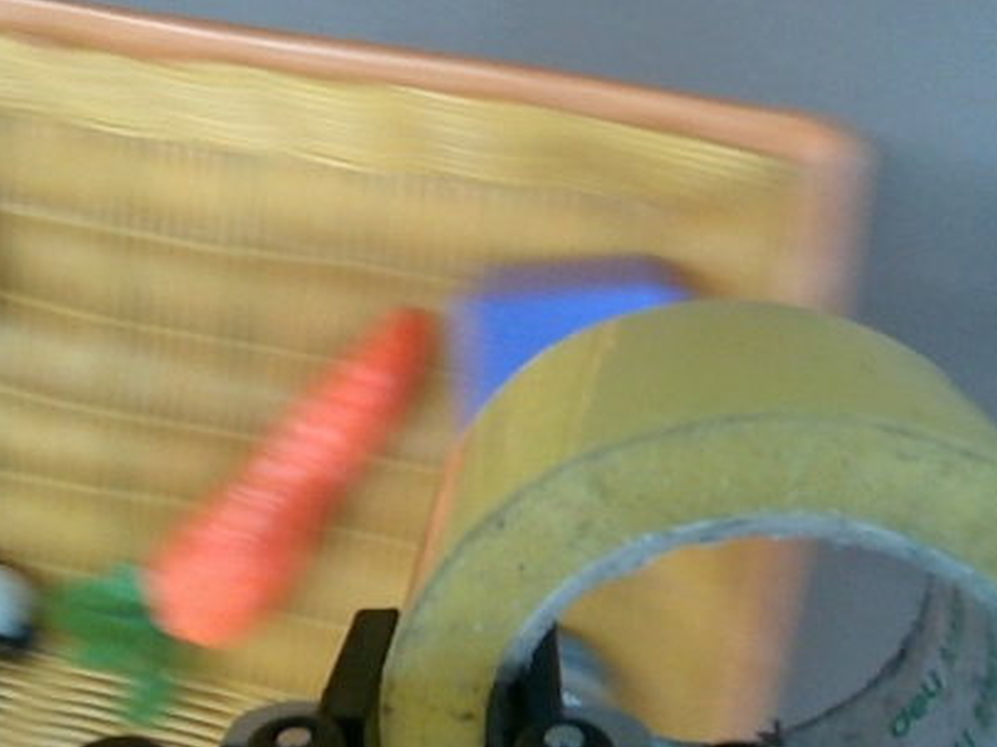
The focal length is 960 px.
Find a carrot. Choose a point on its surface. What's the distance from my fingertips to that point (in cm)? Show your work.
Where the fingertips would meet: at (451, 704), depth ≈ 16.4 cm
Carrot: at (227, 566), depth ≈ 32.7 cm
Forward = object depth - fingertip depth = 32.7 - 16.4 = 16.3 cm
Right of the fingertips ≈ -8.8 cm
Down from the fingertips ≈ 1.4 cm
Distance = √(forward² + right² + down²) = √(16.3² + (-8.8)² + 1.4²) = 18.6 cm
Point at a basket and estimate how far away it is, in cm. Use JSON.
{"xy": [200, 200], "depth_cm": 33.3}
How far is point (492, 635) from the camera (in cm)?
12.7
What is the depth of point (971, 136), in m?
0.316
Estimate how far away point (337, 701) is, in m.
0.130
